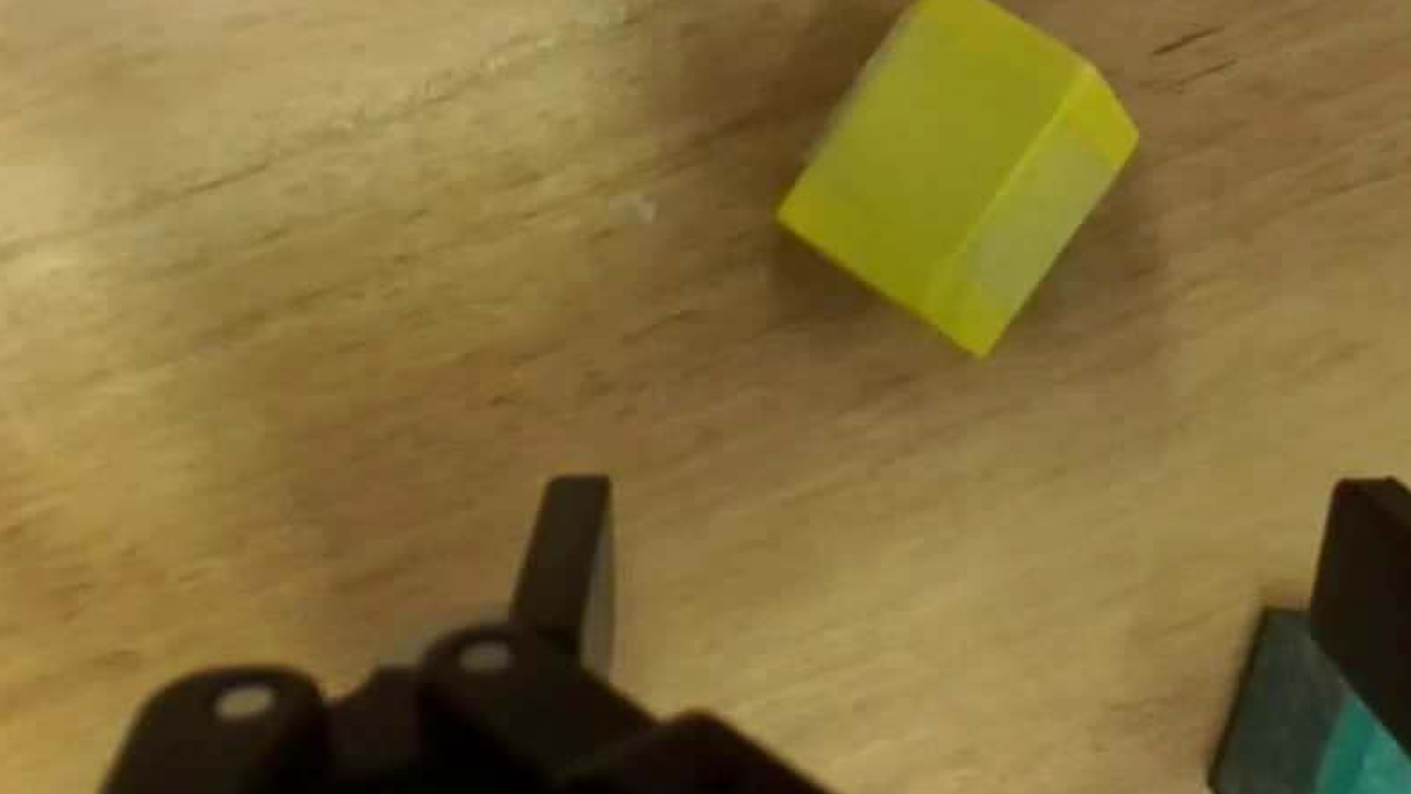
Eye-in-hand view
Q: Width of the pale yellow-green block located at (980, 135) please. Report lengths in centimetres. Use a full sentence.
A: The estimated width of the pale yellow-green block located at (980, 135) is 3.5 centimetres.
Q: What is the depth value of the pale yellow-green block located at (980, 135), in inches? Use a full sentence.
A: Along the camera's viewing axis, the pale yellow-green block located at (980, 135) is 6.6 inches out.
